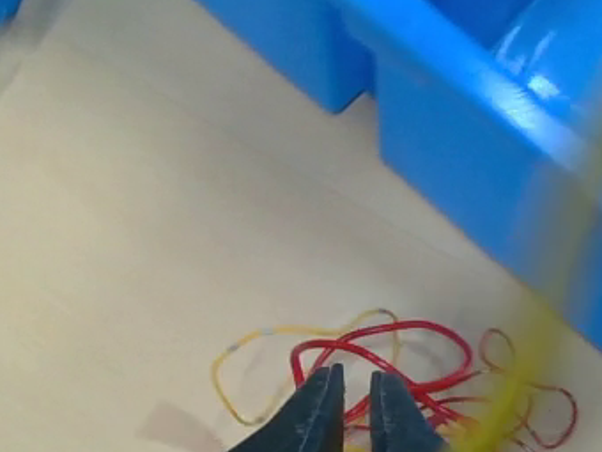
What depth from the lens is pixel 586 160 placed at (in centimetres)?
15.4

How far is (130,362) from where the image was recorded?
0.26 m

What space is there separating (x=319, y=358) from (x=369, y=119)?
0.326 feet

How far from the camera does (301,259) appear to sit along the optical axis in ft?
0.88

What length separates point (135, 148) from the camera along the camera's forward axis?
29.2cm

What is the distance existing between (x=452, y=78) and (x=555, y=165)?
3.2 cm

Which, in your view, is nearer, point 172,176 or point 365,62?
point 365,62

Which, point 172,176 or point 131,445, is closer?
point 131,445

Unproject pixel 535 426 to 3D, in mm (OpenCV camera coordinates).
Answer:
(85, 72, 238)

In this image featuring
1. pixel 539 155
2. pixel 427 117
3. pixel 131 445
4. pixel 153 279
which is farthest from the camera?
pixel 153 279

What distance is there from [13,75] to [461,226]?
0.19 metres

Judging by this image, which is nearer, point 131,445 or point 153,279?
point 131,445

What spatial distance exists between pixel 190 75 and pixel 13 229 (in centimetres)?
9.3

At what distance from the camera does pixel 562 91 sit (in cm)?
27.9

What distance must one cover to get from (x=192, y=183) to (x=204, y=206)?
1.1 centimetres

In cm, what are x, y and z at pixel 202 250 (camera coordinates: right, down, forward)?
(-3.7, 1.0, 27.4)

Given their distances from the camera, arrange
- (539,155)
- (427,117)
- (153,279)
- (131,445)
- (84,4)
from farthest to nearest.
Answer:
(84,4) > (153,279) > (131,445) > (427,117) > (539,155)

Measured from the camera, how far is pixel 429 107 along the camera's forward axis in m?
0.20

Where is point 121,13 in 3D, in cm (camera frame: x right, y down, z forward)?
(-7.5, -8.8, 31.4)

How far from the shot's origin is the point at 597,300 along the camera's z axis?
0.21 meters

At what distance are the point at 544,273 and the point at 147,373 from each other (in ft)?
0.49

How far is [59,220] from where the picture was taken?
28.4 centimetres

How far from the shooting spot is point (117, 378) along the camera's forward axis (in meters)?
0.26
